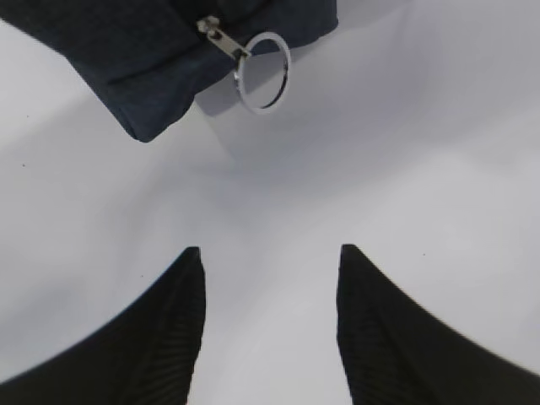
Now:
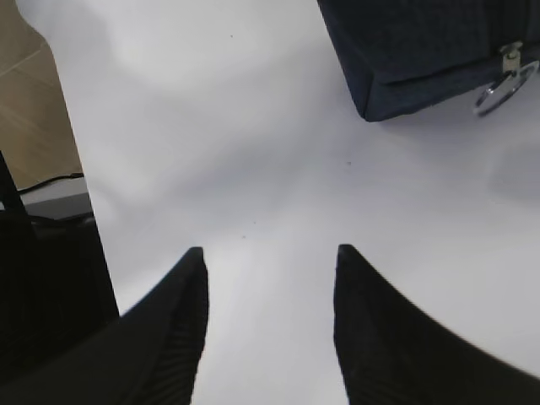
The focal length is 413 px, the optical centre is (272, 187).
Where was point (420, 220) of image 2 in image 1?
[244, 320]
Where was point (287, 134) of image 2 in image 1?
[112, 258]
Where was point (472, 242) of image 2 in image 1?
[289, 330]
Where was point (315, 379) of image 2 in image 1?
out of view
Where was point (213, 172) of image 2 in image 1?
[46, 303]
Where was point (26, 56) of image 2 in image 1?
out of view
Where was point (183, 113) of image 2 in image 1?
[1, 247]
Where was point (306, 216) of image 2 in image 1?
hidden
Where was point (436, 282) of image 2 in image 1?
[267, 369]
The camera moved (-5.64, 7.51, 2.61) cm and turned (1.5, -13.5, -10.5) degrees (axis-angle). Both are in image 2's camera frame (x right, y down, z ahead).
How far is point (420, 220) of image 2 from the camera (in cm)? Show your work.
Match in image 1: (244, 320)
Lens distortion: small
Corrected for the turn = (244, 320) rotated by (-1.5, 13.5, 10.5) degrees = (316, 334)
Shift in y = 334 - 220 = 114 px
Pixels from centre = 334 - 187 = 147 px
Depth = (focal length * move down - pixels from centre * move ahead) / shift = (413 * 7.51 - 147 * 2.61) / 114 = (3101.63 - 383.67) / 114 = 2717.96 / 114 = 23.8 cm
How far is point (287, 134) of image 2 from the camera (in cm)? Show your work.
Match in image 1: (112, 258)
Lens distortion: small
Corrected for the turn = (112, 258) rotated by (-1.5, 13.5, 10.5) degrees = (205, 244)
Shift in y = 244 - 134 = 110 px
Pixels from centre = 244 - 187 = 57 px
Depth = (focal length * move down - pixels from centre * move ahead) / shift = (413 * 7.51 - 57 * 2.61) / 110 = (3101.63 - 148.77) / 110 = 2952.86 / 110 = 26.8 cm
